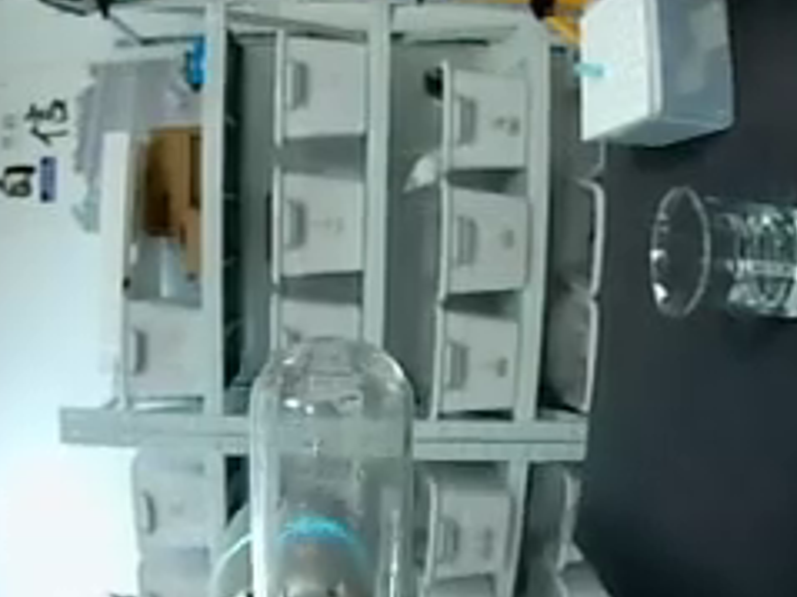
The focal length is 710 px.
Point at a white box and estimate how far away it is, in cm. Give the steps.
Location: (315, 205)
Edges: (318, 175), (318, 275)
Span in the image = 275 - 175 = 100 px
Actual span: about 25.7 cm
Distance = focal length * actual span / span in the image = 710 * 25.7 / 100 = 182.5 cm
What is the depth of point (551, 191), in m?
1.958
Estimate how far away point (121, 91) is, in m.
2.159
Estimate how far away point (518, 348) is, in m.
1.833
